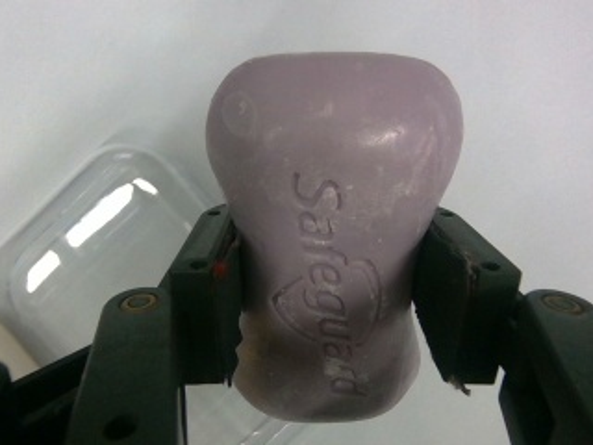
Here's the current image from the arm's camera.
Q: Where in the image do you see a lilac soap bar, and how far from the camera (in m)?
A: <332, 241>, 0.077 metres
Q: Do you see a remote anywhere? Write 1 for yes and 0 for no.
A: 0
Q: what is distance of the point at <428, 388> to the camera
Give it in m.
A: Somewhere near 0.166 metres.
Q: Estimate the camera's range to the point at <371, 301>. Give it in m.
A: Approximately 0.082 metres.
